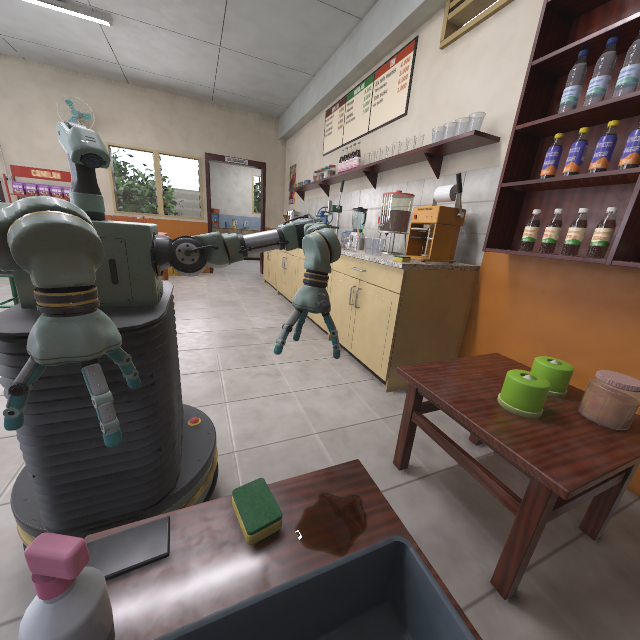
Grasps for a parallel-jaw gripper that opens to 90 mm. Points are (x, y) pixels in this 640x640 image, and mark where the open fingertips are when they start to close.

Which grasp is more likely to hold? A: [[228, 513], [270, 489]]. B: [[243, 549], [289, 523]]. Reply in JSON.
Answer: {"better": "A", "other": "off_balance"}

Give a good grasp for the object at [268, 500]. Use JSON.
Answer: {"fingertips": [[232, 524], [277, 501]]}

